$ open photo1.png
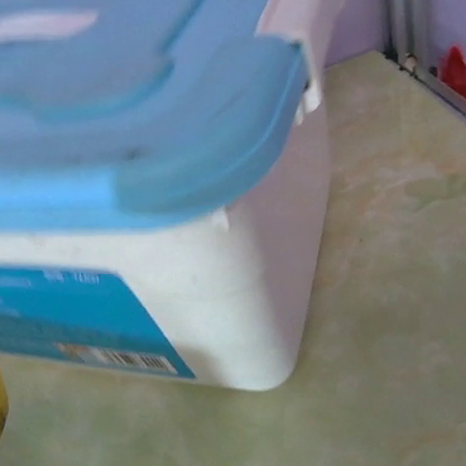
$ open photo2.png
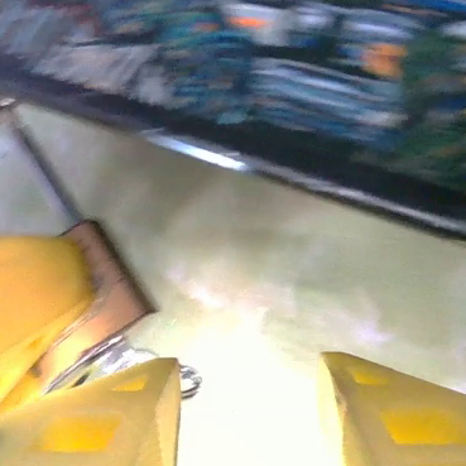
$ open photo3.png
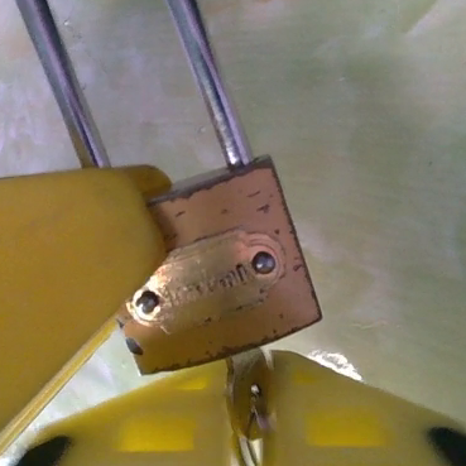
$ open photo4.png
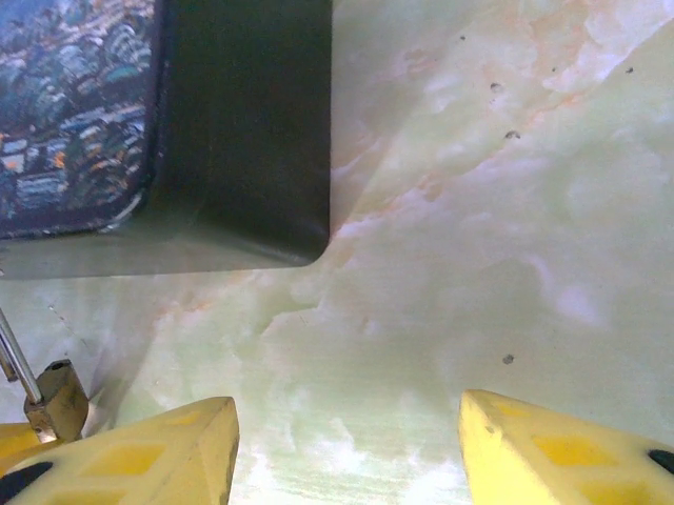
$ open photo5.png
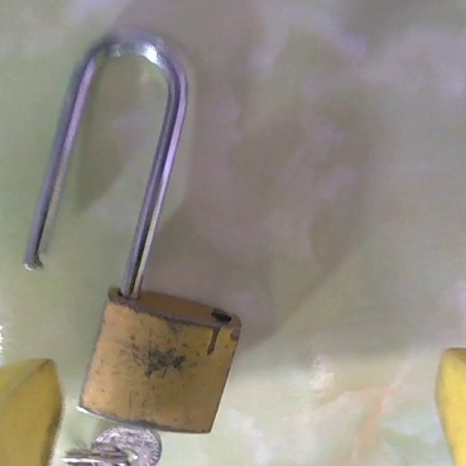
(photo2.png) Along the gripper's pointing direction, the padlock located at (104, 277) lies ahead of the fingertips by 1.7 cm.
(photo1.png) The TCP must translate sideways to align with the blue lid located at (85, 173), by 4.4 cm left.
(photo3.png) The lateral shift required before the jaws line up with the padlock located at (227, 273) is 0.3 cm left.
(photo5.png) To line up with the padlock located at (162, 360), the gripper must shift left.
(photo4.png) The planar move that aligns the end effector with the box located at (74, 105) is 5.9 cm left and 6.4 cm up.
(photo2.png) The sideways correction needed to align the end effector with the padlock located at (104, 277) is 3.0 cm left.
